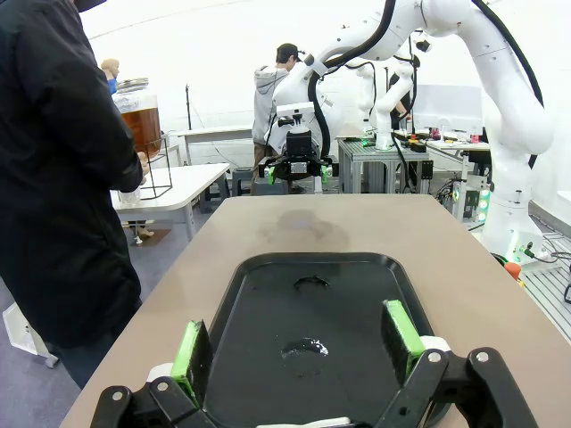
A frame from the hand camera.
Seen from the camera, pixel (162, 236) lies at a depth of 289 cm.
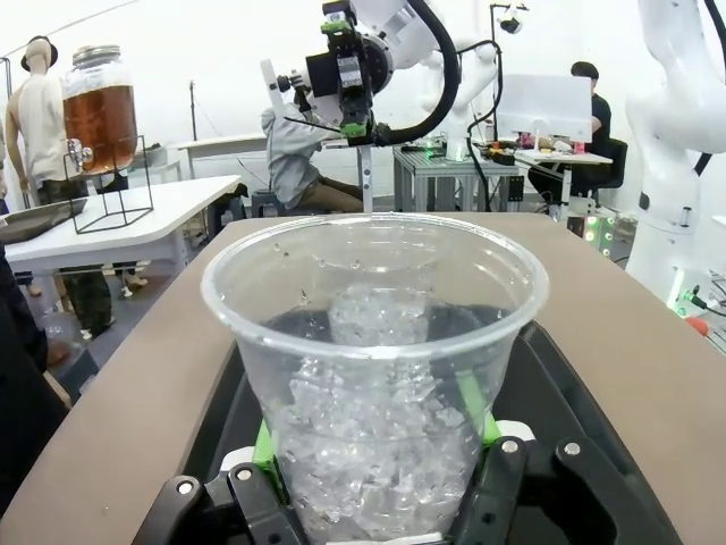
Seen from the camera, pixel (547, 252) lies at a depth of 54 cm.
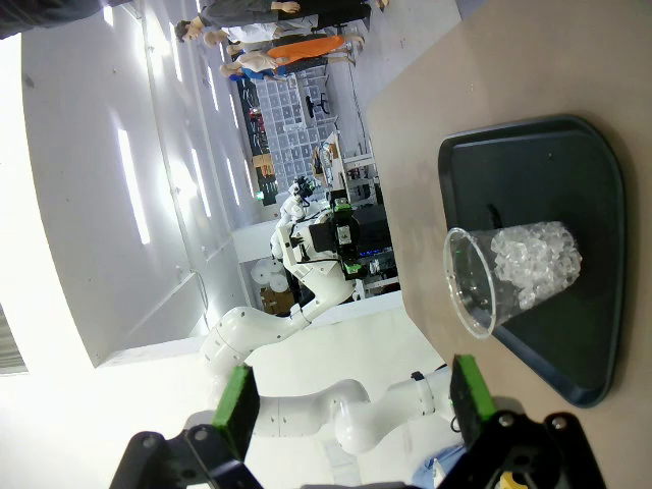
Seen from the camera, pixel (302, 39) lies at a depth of 360 cm.
